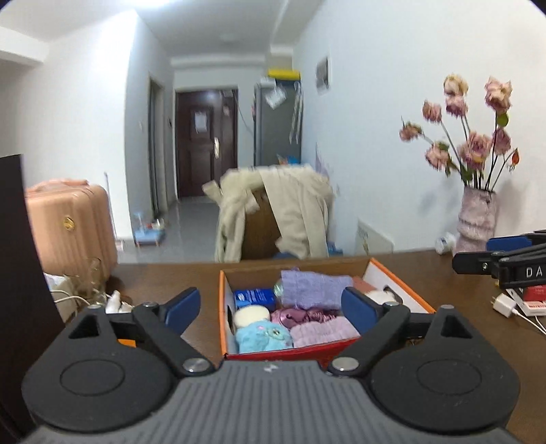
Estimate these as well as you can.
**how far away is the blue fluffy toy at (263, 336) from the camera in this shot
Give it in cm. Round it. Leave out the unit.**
34

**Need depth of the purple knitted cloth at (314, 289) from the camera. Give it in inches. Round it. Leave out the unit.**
17

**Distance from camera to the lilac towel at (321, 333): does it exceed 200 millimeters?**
Yes.

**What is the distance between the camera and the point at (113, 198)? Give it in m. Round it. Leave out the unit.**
2.38

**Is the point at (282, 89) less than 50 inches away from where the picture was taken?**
No.

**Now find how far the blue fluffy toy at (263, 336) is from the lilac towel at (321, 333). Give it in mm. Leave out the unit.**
86

